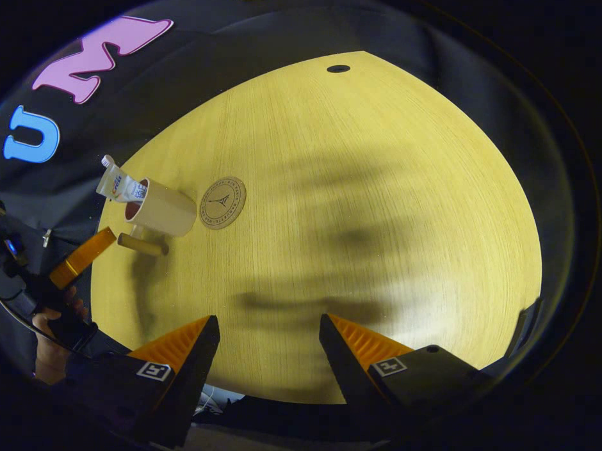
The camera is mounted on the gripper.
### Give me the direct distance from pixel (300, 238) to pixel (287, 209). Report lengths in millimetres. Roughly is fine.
45 mm

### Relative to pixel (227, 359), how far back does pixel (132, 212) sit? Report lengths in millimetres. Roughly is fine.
40 mm

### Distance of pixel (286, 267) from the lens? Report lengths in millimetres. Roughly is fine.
225 mm

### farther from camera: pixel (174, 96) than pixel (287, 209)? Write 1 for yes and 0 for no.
1

